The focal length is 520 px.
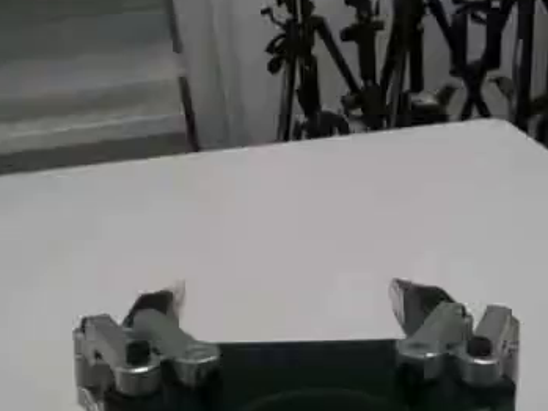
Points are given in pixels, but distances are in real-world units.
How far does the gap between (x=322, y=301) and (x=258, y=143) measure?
1.363 m

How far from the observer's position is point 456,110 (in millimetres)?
1343

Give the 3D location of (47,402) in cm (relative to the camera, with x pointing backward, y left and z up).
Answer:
(-30.3, 13.0, -11.3)

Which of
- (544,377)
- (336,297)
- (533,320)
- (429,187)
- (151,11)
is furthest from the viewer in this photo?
(151,11)

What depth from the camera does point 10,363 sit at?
0.340 meters

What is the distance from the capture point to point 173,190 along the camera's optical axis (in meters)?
0.577

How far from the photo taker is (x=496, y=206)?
44.9cm

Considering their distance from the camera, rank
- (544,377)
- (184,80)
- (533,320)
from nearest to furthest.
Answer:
(544,377) → (533,320) → (184,80)

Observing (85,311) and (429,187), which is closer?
(85,311)

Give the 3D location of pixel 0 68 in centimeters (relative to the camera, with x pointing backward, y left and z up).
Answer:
(-146.0, 77.4, 38.9)

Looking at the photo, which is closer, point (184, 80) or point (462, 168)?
point (462, 168)

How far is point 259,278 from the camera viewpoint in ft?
1.296

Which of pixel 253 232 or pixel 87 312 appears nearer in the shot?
pixel 87 312

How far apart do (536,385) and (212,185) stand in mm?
381

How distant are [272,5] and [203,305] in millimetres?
1354

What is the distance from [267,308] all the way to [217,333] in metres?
0.039

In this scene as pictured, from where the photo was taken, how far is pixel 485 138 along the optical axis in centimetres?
60.0

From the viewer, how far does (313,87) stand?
3.611ft

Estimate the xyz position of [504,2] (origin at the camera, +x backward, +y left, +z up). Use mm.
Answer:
(-1216, -553, 486)

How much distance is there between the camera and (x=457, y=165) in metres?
0.538

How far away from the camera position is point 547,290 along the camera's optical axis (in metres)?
0.338

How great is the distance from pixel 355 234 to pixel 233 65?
4.143 feet

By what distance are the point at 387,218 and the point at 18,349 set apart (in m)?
0.301
